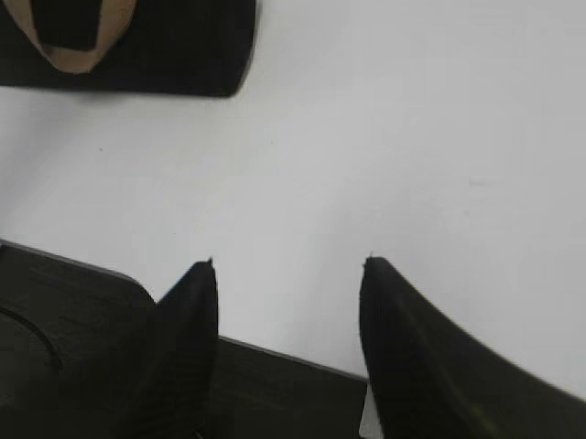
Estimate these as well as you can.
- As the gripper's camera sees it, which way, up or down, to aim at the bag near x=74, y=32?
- up
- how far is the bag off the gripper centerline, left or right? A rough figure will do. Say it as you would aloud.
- left eighteen centimetres
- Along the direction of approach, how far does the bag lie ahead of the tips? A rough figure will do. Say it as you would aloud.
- thirty-two centimetres
